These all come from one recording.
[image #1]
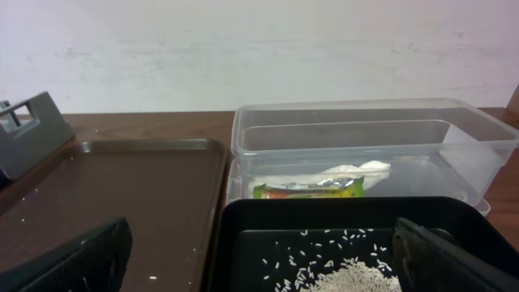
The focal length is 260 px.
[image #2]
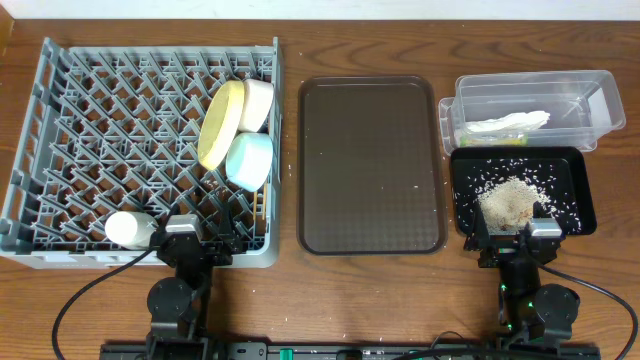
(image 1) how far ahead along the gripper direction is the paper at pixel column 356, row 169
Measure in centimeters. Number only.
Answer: 19.5
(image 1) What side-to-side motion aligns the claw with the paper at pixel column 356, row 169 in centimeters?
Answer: 11.4 to the right
